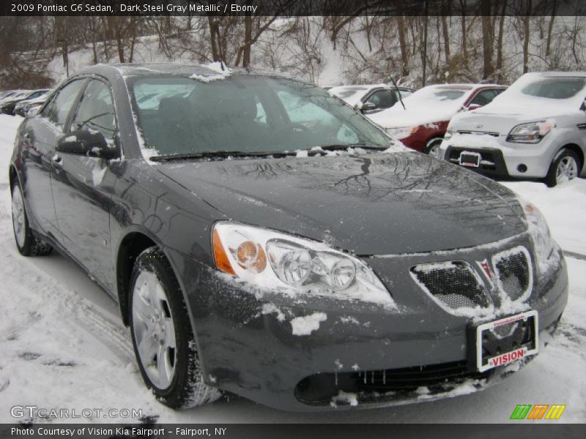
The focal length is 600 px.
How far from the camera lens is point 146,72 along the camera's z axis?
3553 millimetres

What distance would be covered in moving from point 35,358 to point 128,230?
35.4 inches

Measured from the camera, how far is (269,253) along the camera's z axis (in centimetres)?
217

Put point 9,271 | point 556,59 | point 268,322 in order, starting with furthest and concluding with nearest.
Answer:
point 556,59 > point 9,271 > point 268,322

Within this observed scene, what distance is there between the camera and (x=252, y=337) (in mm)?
2096

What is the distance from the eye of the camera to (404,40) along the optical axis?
104 ft

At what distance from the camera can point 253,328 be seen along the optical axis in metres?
2.09

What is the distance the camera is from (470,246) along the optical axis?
2.27m

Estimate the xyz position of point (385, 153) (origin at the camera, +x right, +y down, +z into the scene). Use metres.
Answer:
(0.53, -0.38, 3.44)

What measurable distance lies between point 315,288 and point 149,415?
981 millimetres

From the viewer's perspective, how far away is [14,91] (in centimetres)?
3678

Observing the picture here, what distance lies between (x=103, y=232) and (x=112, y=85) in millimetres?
912

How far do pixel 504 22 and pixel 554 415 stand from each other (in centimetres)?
3207

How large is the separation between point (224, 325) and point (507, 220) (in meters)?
1.26

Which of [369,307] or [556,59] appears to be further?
[556,59]

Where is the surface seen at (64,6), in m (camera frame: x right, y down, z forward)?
(-15.33, -14.25, 40.38)

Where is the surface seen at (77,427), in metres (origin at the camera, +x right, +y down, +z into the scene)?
(-0.88, 0.85, 2.45)

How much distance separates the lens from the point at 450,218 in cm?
239

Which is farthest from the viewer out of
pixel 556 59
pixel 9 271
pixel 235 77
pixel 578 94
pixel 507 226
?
pixel 556 59

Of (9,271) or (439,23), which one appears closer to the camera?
(9,271)

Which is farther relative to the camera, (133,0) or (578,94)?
(133,0)

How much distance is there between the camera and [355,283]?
6.96 ft

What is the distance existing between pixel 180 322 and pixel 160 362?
1.11ft
